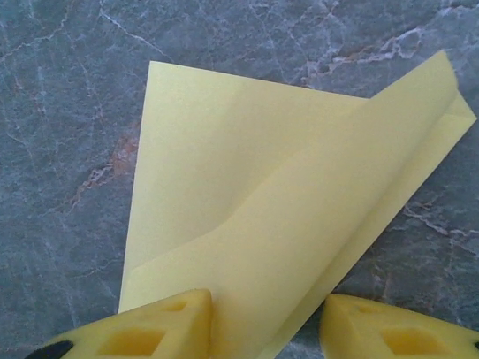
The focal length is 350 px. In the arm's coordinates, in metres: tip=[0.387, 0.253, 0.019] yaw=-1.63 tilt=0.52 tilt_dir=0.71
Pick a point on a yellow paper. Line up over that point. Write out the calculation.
Yellow paper: at (269, 183)
Where the gripper would land: (272, 305)
Error right in the picture: about -0.001 m
Error up in the picture: about 0.034 m
Picture right, in the arm's axes = (cos(yaw), sin(yaw)) = (cos(-1.63), sin(-1.63)) = (-0.059, -0.998)
Picture up, in the arm's axes = (-sin(yaw), cos(yaw)) = (0.998, -0.059)
Move = error right * picture right + error up * picture up = -0.001 * (-0.059, -0.998) + 0.034 * (0.998, -0.059) = (0.034, -0.001) m
Goal = tip + move = (0.387, 0.253) + (0.034, -0.001) = (0.421, 0.252) m
Length of the move = sqrt(0.034^2 + (-0.001)^2) = 0.034 m
Lined up already (within 0.02 m)? 0.034 >= 0.02, so no
